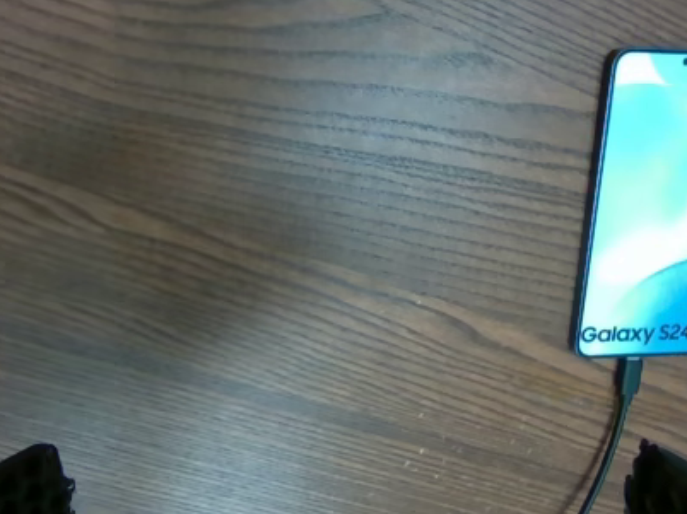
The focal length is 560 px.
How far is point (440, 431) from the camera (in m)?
0.310
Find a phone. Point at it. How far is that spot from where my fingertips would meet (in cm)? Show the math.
Where the fingertips would meet: at (329, 479), depth ≈ 9.5 cm
Phone: at (677, 94), depth ≈ 26.9 cm
Forward = object depth - fingertip depth = 26.9 - 9.5 = 17.4 cm
Right of the fingertips ≈ 16.9 cm
Down from the fingertips ≈ -12.6 cm
Straight-line distance = √(forward² + right² + down²) = √(17.4² + 16.9² + (-12.6)²) = 27.3 cm
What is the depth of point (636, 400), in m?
0.322
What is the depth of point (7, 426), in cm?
27.8
